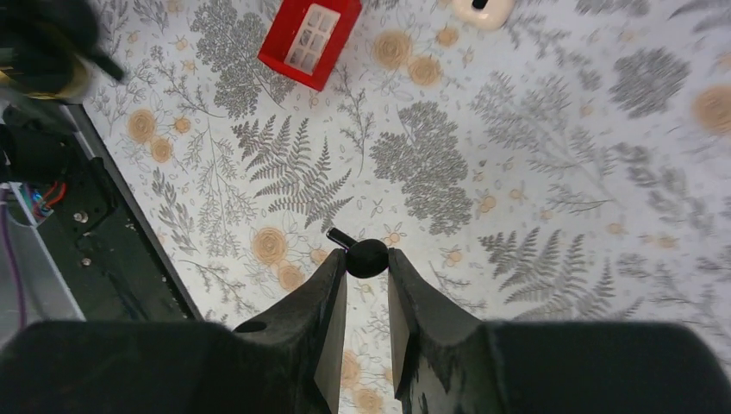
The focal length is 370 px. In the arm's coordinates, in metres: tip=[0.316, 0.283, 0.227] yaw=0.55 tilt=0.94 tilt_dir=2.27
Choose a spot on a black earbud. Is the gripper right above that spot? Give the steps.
Black earbud: at (366, 252)
Going straight down, the gripper lands at: (367, 257)
Error right in the picture ~ 0.000 m
Error up in the picture ~ 0.002 m
Picture right, in the arm's axes = (cos(yaw), sin(yaw)) = (cos(0.55), sin(0.55)) = (0.853, 0.523)
Picture up, in the arm's axes = (-sin(yaw), cos(yaw)) = (-0.523, 0.853)
Move = error right * picture right + error up * picture up = 0.000 * (0.853, 0.523) + 0.002 * (-0.523, 0.853) = (-0.001, 0.002) m
New position = tip + move = (0.316, 0.283) + (-0.001, 0.002) = (0.315, 0.285) m
Length of the move = sqrt((-0.001)**2 + 0.002**2) = 0.002 m
Lined up (within 0.02 m)? 0.002 < 0.02, so yes
